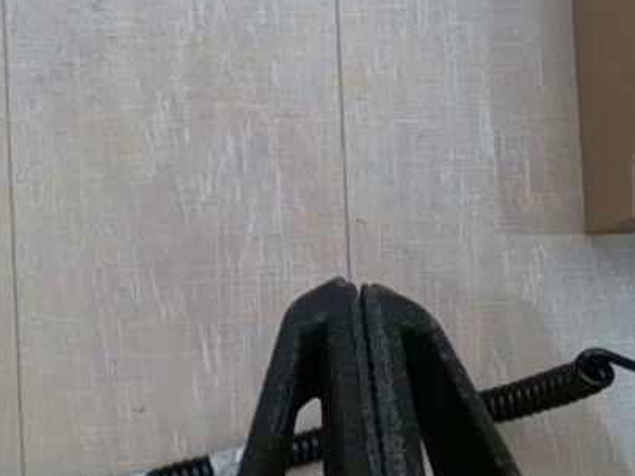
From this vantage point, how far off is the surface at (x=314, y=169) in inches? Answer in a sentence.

The estimated depth of the surface at (x=314, y=169) from the camera is 26.0in.

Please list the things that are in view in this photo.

The photo shows a black gripper, a coiled black cable, and part of a brown box-like object on a pale, wood-patterned surface.

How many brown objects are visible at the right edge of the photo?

There is one brown object at the right edge of the photo.

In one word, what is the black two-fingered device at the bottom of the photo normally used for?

Gripping

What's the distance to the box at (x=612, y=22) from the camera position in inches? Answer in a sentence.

The estimated depth of the box at (x=612, y=22) from the camera is 24.1in.

